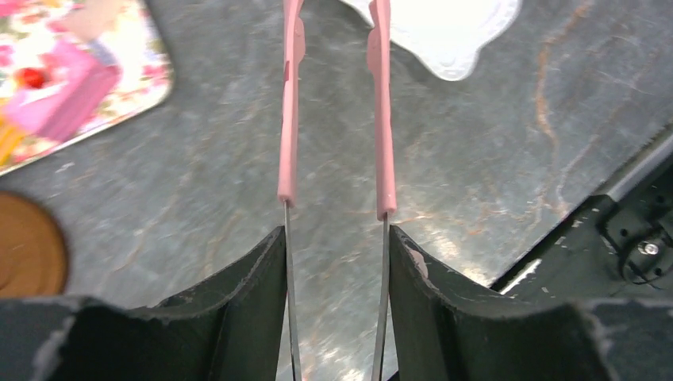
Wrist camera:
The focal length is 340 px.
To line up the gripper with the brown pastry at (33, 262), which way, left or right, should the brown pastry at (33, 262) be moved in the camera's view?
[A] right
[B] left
[A]
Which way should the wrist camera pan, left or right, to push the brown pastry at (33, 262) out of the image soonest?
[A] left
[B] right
[B]
